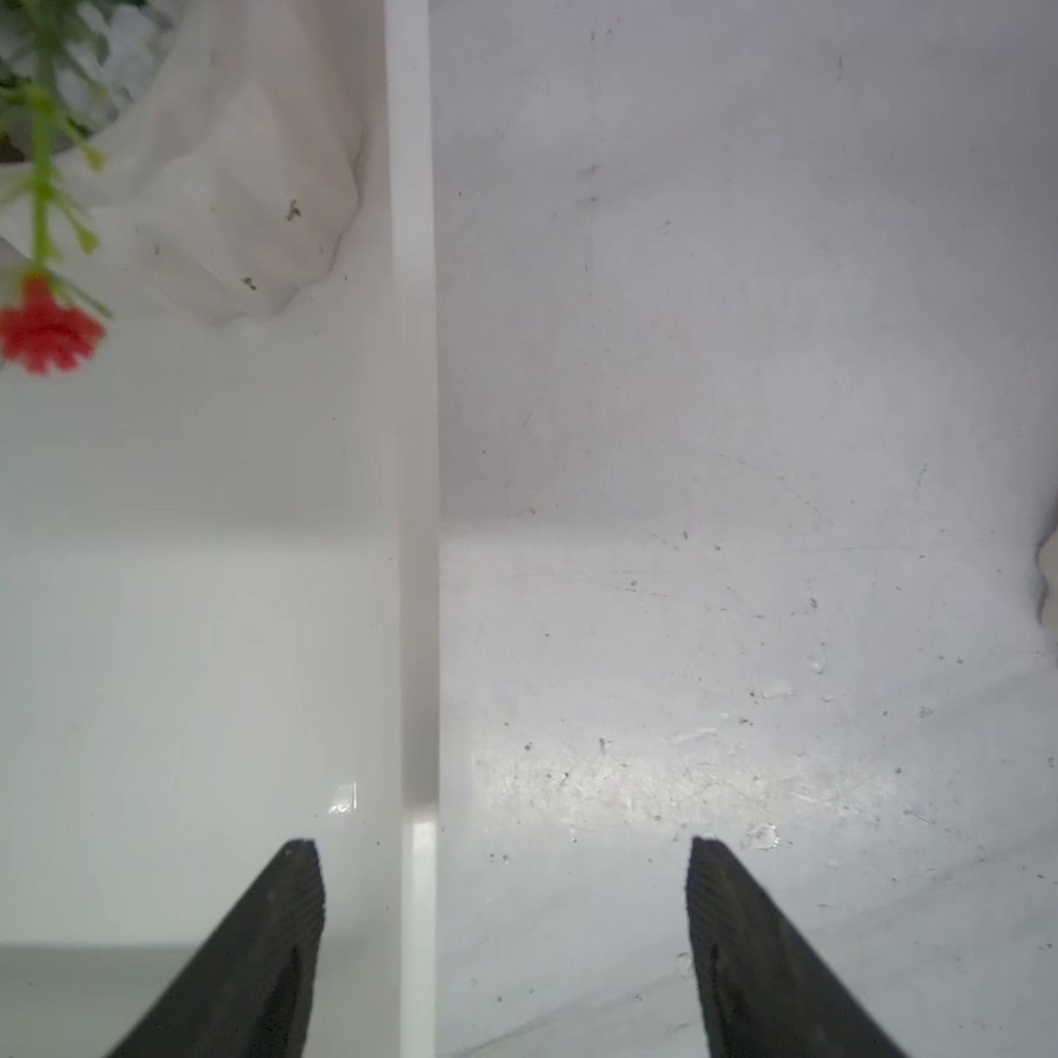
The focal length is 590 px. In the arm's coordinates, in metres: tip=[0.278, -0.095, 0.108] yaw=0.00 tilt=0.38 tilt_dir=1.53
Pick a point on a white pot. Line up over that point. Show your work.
White pot: at (218, 200)
Spot straight below the gripper: (486, 674)
Gap right in the picture: about -0.057 m
Gap up in the picture: about 0.114 m
Picture right, in the arm's axes = (cos(yaw), sin(yaw)) = (cos(0.00), sin(0.00)) = (1.000, 0.000)
Picture up, in the arm's axes = (-sin(yaw), cos(yaw)) = (0.000, 1.000)
Move = gap right * picture right + gap up * picture up = -0.057 * (1.000, 0.000) + 0.114 * (0.000, 1.000) = (-0.057, 0.114) m
New position = tip + move = (0.278, -0.095) + (-0.057, 0.114) = (0.221, 0.019) m
Distance to move = sqrt((-0.057)^2 + 0.114^2) = 0.127 m
Already lined up (within 0.02 m)? 0.127 >= 0.02, so no
